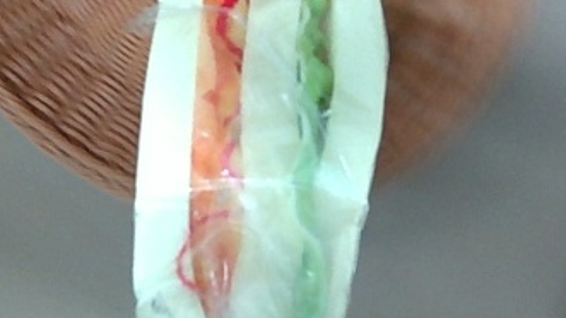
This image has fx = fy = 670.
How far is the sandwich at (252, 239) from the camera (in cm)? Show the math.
Real size ≈ 4.1 cm
Opposite edges: (134, 229), (357, 249)
Size in the image = √((357 - 134)² + (249 - 229)²) = 224 px
Distance from the camera = focal length × real size / size in the image = 670 × 4.1 / 224 = 12.3 cm
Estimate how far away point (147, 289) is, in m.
0.117
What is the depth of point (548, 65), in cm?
33.4
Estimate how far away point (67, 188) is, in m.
0.423
